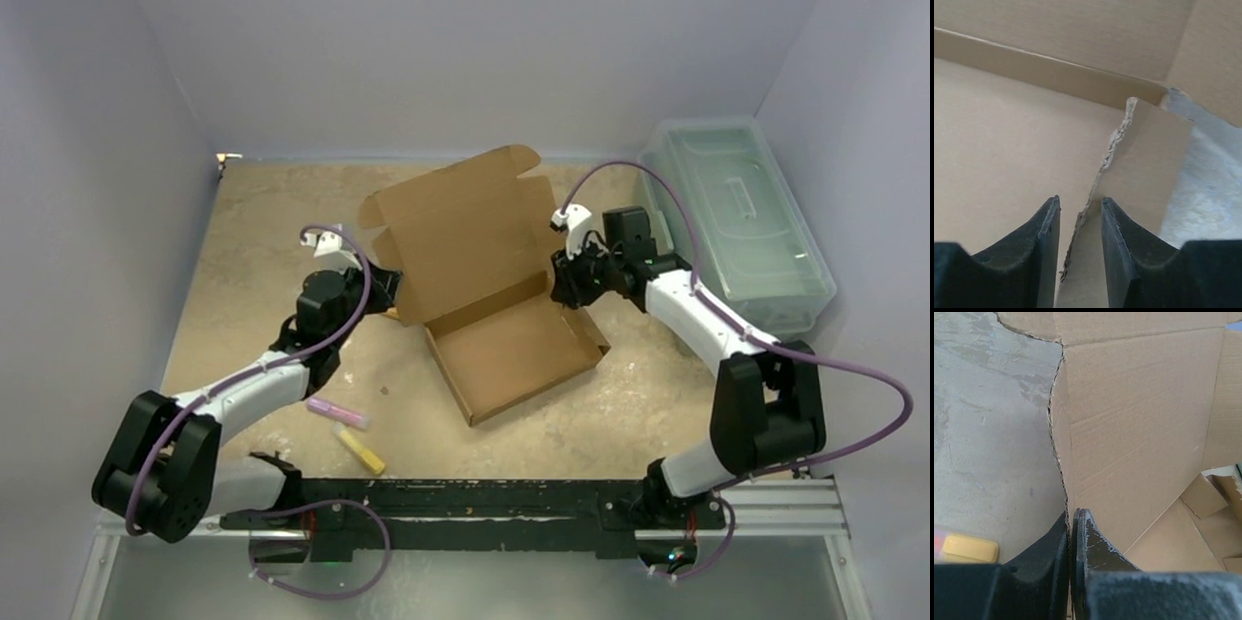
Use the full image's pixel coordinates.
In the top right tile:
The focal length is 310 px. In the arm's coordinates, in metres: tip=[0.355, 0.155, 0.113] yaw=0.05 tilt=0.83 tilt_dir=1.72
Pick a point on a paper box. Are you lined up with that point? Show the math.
Paper box: at (990, 143)
Going straight down, the gripper lands at: (1095, 174)
Error right in the picture ≈ -0.088 m
Error up in the picture ≈ 0.024 m
Picture right, in the arm's axes = (cos(yaw), sin(yaw)) = (cos(0.05), sin(0.05)) = (0.999, 0.050)
Picture up, in the arm's axes = (-sin(yaw), cos(yaw)) = (-0.050, 0.999)
Move = error right × picture right + error up × picture up = -0.088 × (0.999, 0.050) + 0.024 × (-0.050, 0.999) = (-0.089, 0.020) m
Goal = tip + move = (0.355, 0.155) + (-0.089, 0.020) = (0.266, 0.175) m
Distance to move = √((-0.089)² + 0.020²) = 0.091 m
Lined up (within 0.02 m)? 0.091 ≥ 0.02, so no
